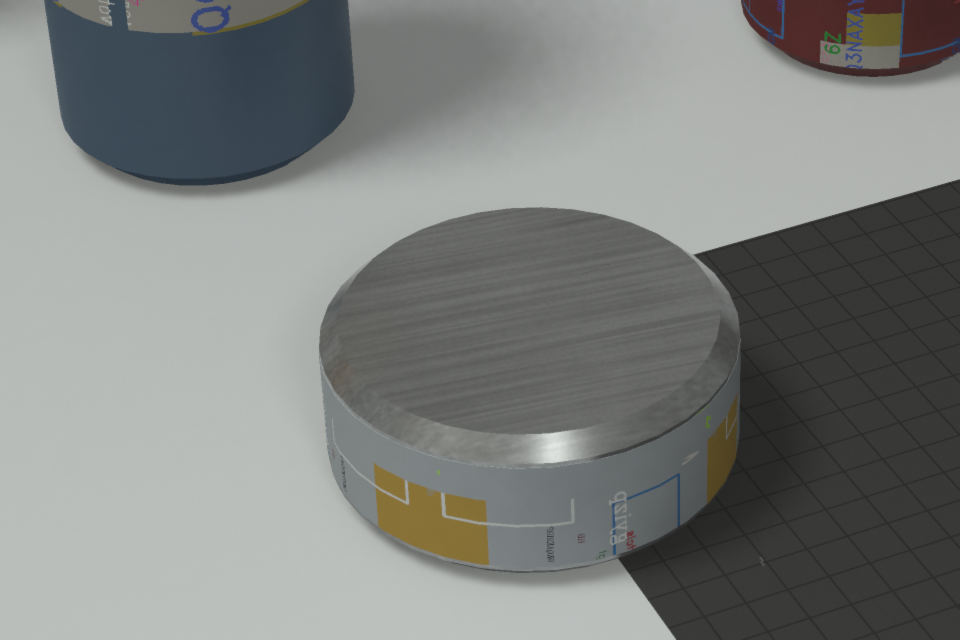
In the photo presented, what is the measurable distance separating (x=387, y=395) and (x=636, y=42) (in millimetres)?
199

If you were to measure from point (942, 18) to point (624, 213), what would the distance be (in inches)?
3.81

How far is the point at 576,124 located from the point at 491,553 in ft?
0.553

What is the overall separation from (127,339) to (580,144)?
12.5 cm

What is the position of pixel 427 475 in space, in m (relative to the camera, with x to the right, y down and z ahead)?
(-0.010, 0.030, 0.575)

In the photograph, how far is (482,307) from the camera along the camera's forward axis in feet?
1.973

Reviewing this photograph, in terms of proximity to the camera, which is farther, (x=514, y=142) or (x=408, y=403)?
(x=514, y=142)

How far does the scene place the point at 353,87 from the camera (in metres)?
0.722

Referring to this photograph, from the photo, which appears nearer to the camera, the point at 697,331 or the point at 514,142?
the point at 697,331

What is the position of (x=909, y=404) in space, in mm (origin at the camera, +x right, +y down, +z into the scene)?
(90, 18, 627)

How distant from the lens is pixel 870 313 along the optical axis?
25.72 inches

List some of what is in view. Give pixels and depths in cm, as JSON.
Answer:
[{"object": "can", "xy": [531, 389], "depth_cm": 57.9}]

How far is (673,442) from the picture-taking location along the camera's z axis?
57.7 cm

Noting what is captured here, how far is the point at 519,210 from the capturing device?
62.9cm

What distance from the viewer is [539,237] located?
24.42 inches

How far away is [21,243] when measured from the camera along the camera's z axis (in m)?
0.689

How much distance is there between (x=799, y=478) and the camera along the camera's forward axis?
0.609 metres

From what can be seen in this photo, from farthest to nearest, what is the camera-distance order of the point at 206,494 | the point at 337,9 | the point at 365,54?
1. the point at 365,54
2. the point at 337,9
3. the point at 206,494
